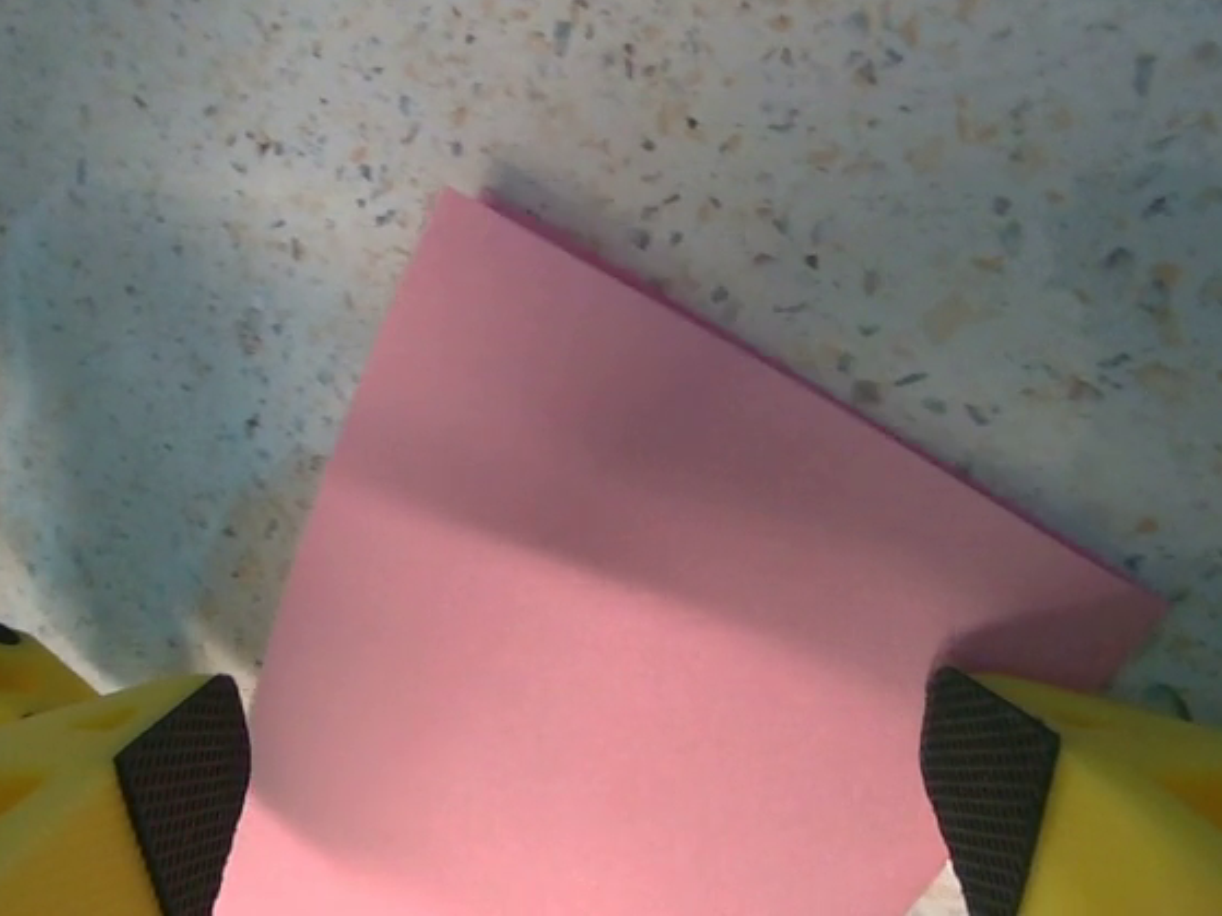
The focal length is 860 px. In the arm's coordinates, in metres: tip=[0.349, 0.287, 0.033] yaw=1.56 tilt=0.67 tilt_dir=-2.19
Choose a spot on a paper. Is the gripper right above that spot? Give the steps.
Paper: at (680, 632)
Spot straight below the gripper: (679, 650)
Offset right in the picture ≈ 0.001 m
Offset up in the picture ≈ 0.003 m
Picture right, in the arm's axes = (cos(yaw), sin(yaw)) = (cos(1.56), sin(1.56)) = (0.011, 1.000)
Picture up, in the arm's axes = (-sin(yaw), cos(yaw)) = (-1.000, 0.011)
Move = offset right × picture right + offset up × picture up = 0.001 × (0.011, 1.000) + 0.003 × (-1.000, 0.011) = (-0.003, 0.001) m
Goal = tip + move = (0.349, 0.287) + (-0.003, 0.001) = (0.346, 0.288) m
Distance to move = √((-0.003)² + 0.001²) = 0.003 m
Lined up (within 0.02 m)? 0.003 < 0.02, so yes
